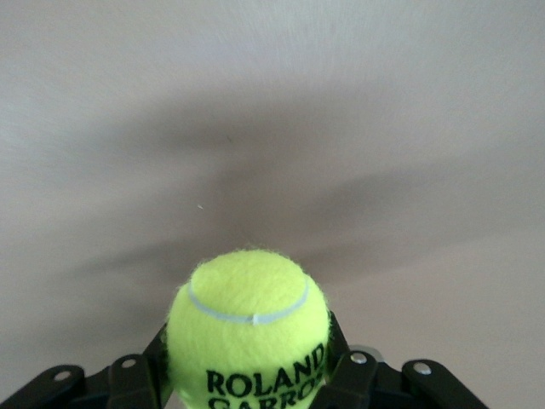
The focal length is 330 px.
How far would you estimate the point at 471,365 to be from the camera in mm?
260

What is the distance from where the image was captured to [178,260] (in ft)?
0.732

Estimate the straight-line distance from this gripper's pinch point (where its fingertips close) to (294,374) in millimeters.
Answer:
56

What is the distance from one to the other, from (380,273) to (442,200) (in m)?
0.063

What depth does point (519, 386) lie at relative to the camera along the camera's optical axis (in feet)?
0.880

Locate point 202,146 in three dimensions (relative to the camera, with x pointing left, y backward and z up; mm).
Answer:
(42, -192, 35)

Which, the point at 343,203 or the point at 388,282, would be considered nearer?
the point at 343,203

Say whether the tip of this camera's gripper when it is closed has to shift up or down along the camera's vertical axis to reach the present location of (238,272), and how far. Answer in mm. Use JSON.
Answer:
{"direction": "up", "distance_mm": 34}

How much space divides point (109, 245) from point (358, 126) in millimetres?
176

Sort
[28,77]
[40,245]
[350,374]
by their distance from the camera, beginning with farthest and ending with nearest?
[40,245] > [28,77] > [350,374]

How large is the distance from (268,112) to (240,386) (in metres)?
0.135

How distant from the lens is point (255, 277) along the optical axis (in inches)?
4.88

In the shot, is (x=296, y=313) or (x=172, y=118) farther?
(x=172, y=118)

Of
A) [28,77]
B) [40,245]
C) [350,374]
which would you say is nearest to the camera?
[350,374]

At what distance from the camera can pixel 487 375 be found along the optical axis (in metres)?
0.264

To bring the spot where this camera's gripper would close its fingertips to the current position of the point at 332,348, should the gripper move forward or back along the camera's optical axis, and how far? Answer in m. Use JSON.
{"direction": "back", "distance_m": 0.040}

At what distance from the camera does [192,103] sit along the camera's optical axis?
7.17 inches

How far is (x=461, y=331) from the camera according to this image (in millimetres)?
246

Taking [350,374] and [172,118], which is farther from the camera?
[172,118]

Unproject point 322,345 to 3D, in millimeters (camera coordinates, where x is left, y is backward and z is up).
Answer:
(-18, -121, -51)

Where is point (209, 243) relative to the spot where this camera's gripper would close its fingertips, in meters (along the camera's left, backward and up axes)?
(0.032, -0.054, 0.035)

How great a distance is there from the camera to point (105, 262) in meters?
0.224

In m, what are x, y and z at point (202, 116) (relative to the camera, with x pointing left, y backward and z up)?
(0.041, -0.185, 0.050)

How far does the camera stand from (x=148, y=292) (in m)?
0.234

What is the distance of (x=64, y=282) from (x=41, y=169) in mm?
84

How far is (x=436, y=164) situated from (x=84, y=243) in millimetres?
229

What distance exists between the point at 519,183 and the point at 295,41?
0.159 m
